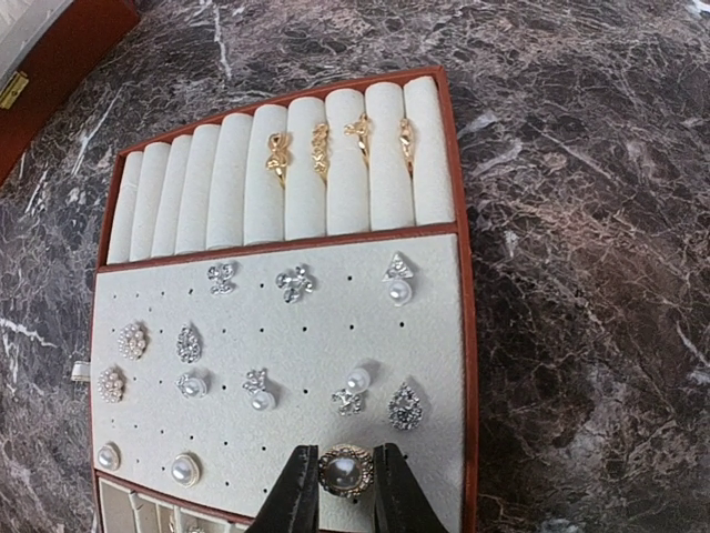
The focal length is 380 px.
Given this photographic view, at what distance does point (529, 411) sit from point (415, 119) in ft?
0.336

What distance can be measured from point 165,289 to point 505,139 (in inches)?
5.45

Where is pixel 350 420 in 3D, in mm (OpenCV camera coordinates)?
(2, 43, 101)

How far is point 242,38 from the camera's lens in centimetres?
18.6

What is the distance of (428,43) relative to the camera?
0.148 m

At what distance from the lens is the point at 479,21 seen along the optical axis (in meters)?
0.143

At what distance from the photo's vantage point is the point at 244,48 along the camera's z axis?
183 mm

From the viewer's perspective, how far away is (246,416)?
11.0 cm

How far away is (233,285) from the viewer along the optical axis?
0.400 feet

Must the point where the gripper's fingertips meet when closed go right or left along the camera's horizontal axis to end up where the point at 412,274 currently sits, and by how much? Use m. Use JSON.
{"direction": "right", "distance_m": 0.018}

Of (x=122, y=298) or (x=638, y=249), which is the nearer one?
(x=638, y=249)

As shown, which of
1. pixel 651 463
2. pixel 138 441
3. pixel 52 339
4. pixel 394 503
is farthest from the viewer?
pixel 52 339

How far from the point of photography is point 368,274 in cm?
10.9

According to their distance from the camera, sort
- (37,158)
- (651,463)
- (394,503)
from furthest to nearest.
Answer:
1. (37,158)
2. (651,463)
3. (394,503)

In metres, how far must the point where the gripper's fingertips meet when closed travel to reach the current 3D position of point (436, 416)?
0.027

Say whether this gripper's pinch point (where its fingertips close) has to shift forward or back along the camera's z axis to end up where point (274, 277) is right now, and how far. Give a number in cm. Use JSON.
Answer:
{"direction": "forward", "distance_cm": 2.4}

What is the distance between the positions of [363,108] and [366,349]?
81mm

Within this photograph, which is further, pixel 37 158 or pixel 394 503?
pixel 37 158

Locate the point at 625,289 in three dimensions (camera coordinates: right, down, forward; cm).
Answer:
(9.5, 0.7, 10.4)

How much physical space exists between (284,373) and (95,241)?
0.502 feet

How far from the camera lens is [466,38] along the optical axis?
143 millimetres

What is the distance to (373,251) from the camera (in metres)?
0.110

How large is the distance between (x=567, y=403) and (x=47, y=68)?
39.6cm

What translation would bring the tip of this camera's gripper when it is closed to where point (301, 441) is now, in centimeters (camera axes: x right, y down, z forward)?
(-1.3, -0.1, 1.0)

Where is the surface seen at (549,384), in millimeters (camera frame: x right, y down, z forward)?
(66, 38, 106)

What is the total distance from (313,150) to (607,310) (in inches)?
4.46

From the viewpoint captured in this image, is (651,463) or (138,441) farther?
(138,441)
